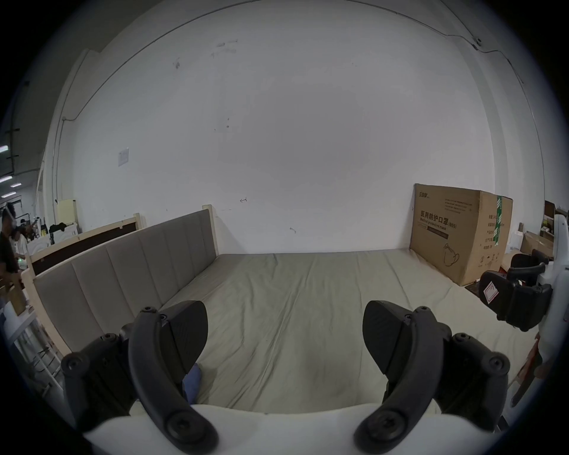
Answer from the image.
**Question:** So how far away from us is point (140, 212) in this picture? Say it as you would aloud.
**Answer:** One thousand two hundred forty-seven millimetres.

**Question:** is point (251, 311) nearer to camera compared to point (379, 166)
Write 1 for yes and 0 for no.
**Answer:** 1

**Question:** point (174, 203) or point (280, 101) nearer to camera
**Answer:** Point (280, 101).

**Question:** Guess how far point (234, 185) is from the lens. Say it as you would aloud.
**Answer:** One thousand one hundred eleven millimetres.

**Question:** Let me know the depth of point (198, 99). Say it as you would aloud.
**Answer:** Nine hundred fifty-seven millimetres.

**Question:** So how far is point (379, 166) from point (251, 311)? Say it as you would aloud.
**Answer:** One thousand one hundred thirty-seven millimetres.

**Question:** What is the direct line distance between point (198, 99) and point (234, 185)? Say it as you would aloud.
**Answer:** Eight hundred five millimetres.

